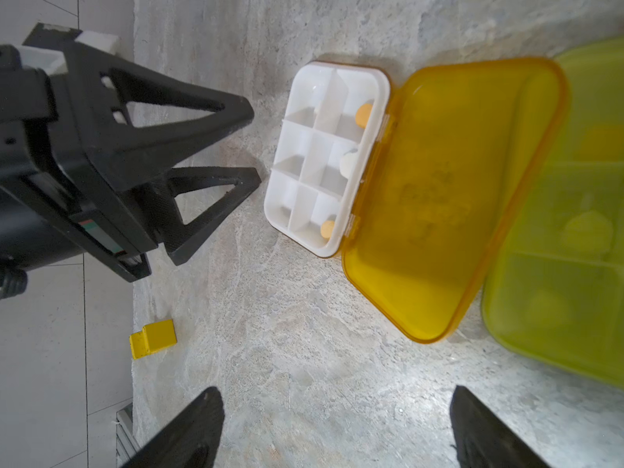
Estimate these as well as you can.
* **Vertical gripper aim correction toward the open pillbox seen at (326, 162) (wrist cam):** up
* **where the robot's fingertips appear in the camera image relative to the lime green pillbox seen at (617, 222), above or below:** below
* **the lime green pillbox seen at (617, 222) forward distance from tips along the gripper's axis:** 0.5 inches
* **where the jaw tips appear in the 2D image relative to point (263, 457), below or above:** above
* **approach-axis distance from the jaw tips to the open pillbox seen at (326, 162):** 4.4 inches
